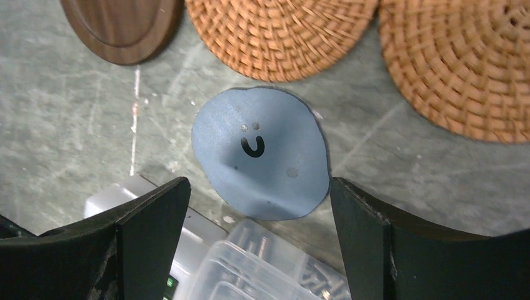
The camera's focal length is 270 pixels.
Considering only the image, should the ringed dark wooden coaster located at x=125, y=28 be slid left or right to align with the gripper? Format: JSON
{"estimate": "right"}
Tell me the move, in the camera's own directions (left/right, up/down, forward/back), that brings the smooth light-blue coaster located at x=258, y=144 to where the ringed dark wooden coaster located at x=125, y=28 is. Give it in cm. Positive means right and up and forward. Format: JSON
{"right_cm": -7.9, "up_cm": 6.9, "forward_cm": 0.1}
